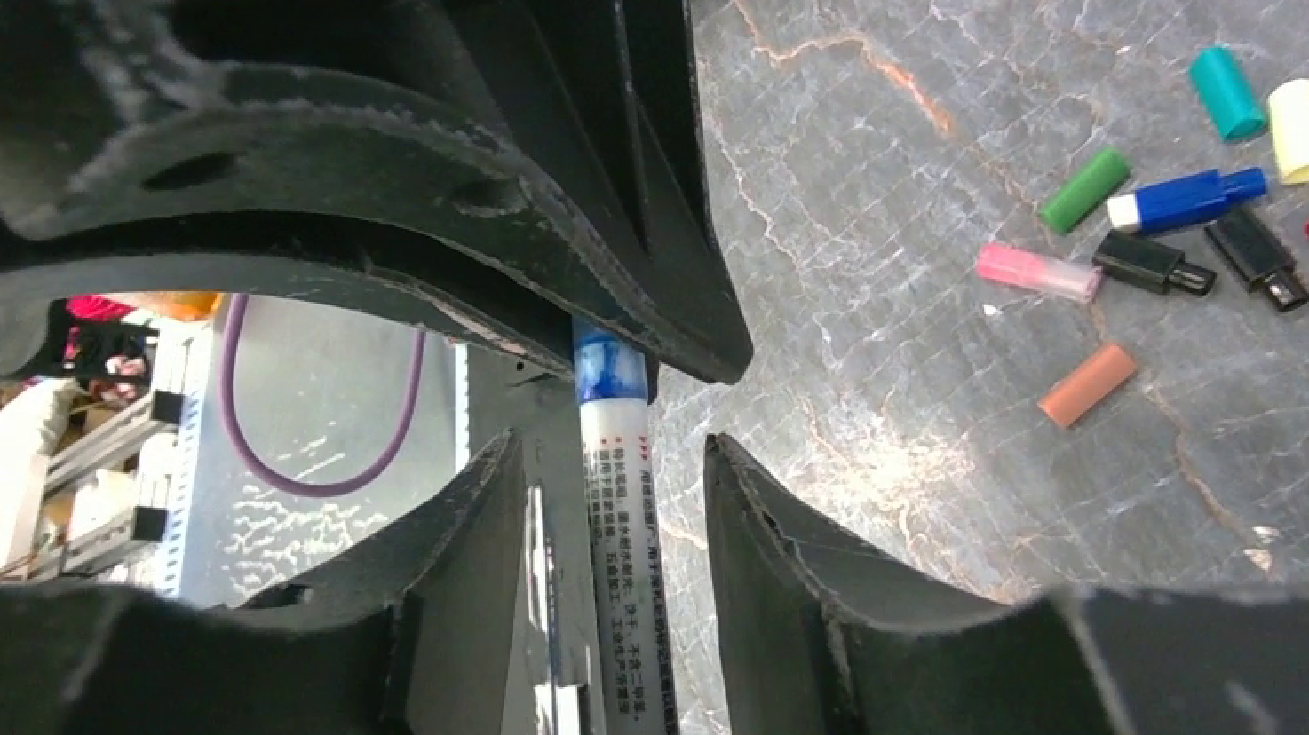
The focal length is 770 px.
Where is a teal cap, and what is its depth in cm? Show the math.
Location: (1237, 112)
Opposite edges: (1204, 52), (1248, 136)
Apparent size = √((1248 - 1204)² + (136 - 52)²) = 95 px
Real size ≈ 3.2 cm
Distance = focal length · real size / apparent size = 770 · 3.2 / 95 = 25.9 cm
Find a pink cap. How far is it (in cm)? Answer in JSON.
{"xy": [1063, 279], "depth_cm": 26.3}
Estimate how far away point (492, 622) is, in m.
0.105
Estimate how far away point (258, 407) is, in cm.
61.3
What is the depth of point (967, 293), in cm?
29.3
